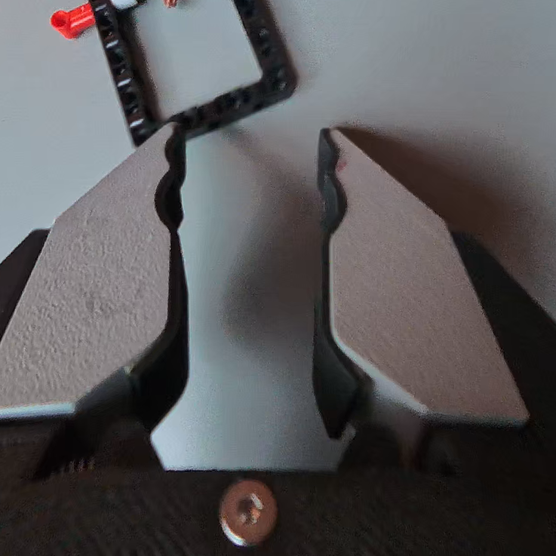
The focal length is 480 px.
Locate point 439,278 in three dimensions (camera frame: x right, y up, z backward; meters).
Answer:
(0.027, 0.001, -0.086)

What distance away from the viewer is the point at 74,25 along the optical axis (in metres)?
0.156

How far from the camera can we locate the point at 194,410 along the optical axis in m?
0.153

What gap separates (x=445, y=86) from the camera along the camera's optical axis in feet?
0.477

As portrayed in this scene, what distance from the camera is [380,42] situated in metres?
0.148

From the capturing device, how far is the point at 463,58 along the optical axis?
145mm

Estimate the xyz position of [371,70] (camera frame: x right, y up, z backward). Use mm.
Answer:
(31, 69, -149)

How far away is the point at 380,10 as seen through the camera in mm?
149

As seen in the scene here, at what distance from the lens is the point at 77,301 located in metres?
0.079

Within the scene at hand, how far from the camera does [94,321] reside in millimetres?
77

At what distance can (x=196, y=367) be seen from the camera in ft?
0.502

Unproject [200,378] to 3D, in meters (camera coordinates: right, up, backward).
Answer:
(-0.024, -0.028, -0.153)
